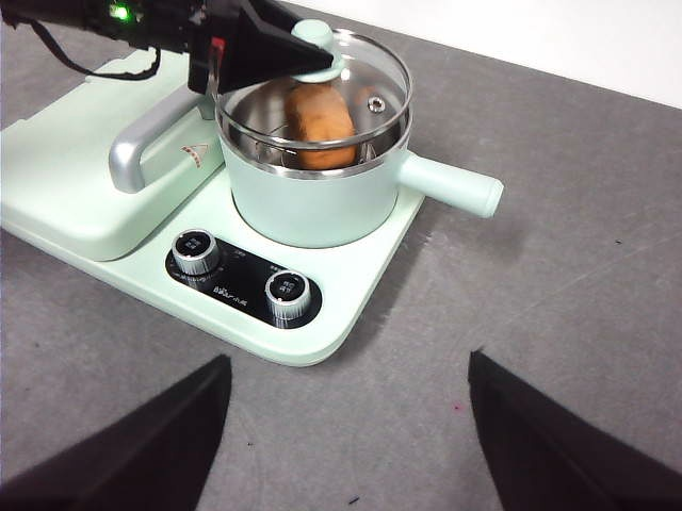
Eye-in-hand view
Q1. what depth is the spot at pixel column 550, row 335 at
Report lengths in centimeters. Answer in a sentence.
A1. Along the camera's viewing axis, the spot at pixel column 550, row 335 is 42.5 centimeters out.

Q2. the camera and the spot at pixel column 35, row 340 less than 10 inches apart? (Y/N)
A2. N.

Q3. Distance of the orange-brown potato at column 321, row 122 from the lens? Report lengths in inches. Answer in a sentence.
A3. Seen from the camera, the orange-brown potato at column 321, row 122 lies at a depth of 14.2 inches.

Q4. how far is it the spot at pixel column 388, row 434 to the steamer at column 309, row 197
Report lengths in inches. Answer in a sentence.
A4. The actual distance between the spot at pixel column 388, row 434 and the steamer at column 309, row 197 is close to 7.5 inches.

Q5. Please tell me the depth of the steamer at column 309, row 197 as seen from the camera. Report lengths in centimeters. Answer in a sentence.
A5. The range from the camera to the steamer at column 309, row 197 is 35.5 centimeters.

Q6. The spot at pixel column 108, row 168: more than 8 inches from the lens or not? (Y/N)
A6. Y.

